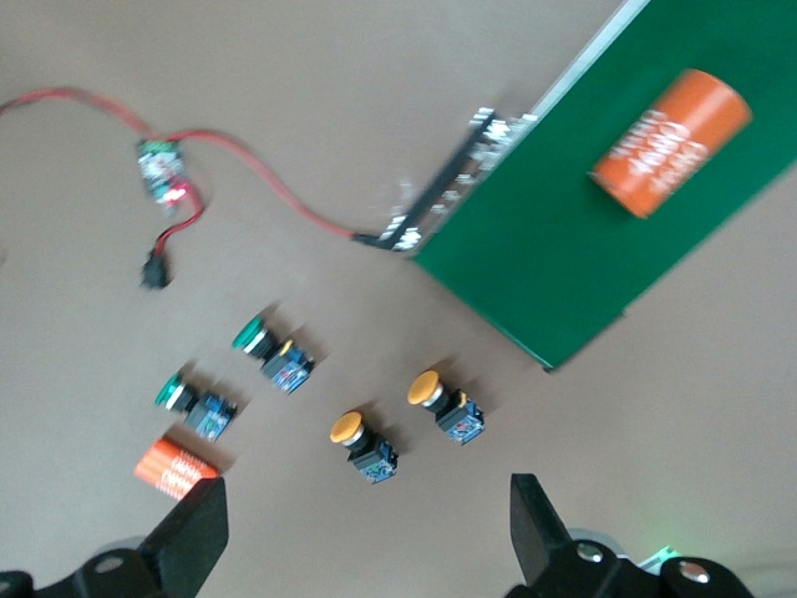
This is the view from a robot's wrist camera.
Prompt: Moving rightward in the image from the yellow button at pixel 425,385, is the gripper heading away from or toward the orange cylinder at pixel 699,115?
Response: toward

Prompt: Looking from the camera, where would a wedge on the orange cylinder at pixel 699,115 stop it from drifting sideways into the yellow button at pixel 425,385, right or left?
Response: left

Prompt: Treating the image as a 2D array with row 0 at the bottom, is the orange cylinder at pixel 699,115 in a higher-numbered row than the yellow button at pixel 425,385?
Response: yes

Prompt: Scanning the photo from top to bottom, do you reach the yellow button at pixel 425,385 before the orange cylinder at pixel 699,115?
Response: no

Prompt: If the orange cylinder at pixel 699,115 gets picked up only if it is not closer to the camera than the yellow button at pixel 425,385, does the orange cylinder at pixel 699,115 get picked up?
Response: no

Prompt: If the camera may only move in a straight line, which of the orange cylinder at pixel 699,115 or the yellow button at pixel 425,385 is the longer trip to bump?
Response: the yellow button

